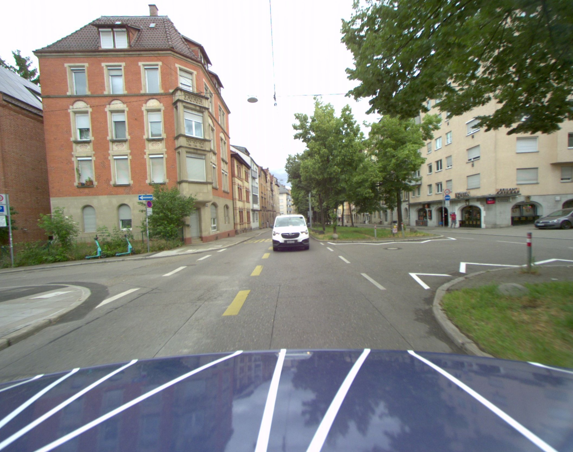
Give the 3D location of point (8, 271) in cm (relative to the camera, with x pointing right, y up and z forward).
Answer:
(-1456, -239, 1275)

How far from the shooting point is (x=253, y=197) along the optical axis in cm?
4027

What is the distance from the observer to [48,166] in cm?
1723

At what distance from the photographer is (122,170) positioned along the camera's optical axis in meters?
17.7

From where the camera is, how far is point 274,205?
76.2 metres

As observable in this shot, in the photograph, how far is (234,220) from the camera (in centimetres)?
2820

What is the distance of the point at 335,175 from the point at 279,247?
28.6 feet

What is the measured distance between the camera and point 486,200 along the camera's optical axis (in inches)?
931

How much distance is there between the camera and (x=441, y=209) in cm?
3202

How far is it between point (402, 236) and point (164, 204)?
14.1m

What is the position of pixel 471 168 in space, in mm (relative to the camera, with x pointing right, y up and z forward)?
(18749, 5788, 25447)

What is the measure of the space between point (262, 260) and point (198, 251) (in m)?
6.39

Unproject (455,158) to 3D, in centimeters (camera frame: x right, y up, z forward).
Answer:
(1877, 749, 2787)

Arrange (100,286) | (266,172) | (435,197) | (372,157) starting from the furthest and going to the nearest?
(266,172) → (435,197) → (372,157) → (100,286)

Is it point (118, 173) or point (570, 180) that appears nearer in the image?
point (118, 173)

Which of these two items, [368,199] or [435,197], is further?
[435,197]

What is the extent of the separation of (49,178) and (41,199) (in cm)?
203

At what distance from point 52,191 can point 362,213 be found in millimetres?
64052

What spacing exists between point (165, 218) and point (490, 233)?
780 inches

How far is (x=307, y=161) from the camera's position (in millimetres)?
16250

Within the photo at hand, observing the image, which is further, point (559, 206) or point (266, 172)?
point (266, 172)

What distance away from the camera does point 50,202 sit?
20.7 meters

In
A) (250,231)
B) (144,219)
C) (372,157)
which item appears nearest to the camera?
(372,157)
